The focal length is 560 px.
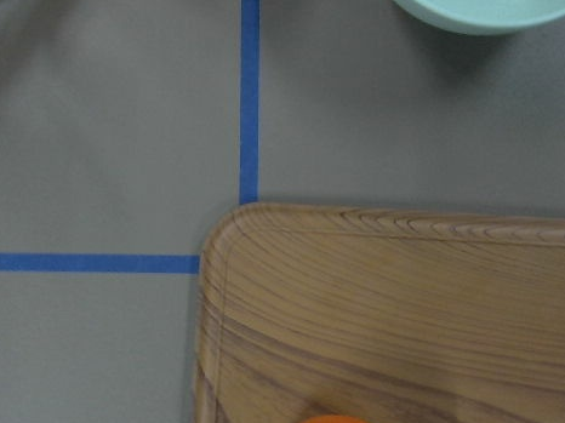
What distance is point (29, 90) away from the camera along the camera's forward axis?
1.004 ft

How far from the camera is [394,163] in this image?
0.306 m

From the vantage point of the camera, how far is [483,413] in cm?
28.7

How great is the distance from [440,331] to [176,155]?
0.167m

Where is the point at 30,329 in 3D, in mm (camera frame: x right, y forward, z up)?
(-137, 300, -64)

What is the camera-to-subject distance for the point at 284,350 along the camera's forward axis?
28.8cm

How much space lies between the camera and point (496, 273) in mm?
291

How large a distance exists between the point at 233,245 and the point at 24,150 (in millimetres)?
127

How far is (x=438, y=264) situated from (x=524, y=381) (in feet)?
0.239

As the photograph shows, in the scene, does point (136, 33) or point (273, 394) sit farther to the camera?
point (136, 33)

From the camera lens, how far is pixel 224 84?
30.8 cm

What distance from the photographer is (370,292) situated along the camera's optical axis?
29.0 centimetres

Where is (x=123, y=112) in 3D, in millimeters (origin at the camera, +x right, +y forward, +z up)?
(-87, 306, 54)

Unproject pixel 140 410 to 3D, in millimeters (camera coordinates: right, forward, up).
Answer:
(-77, 299, -107)

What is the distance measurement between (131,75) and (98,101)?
23 mm

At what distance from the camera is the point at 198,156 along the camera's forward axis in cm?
30.5

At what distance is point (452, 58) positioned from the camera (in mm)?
310

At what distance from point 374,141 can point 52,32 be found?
185mm

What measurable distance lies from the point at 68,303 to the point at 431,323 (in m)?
0.192

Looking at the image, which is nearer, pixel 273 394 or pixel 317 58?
pixel 273 394
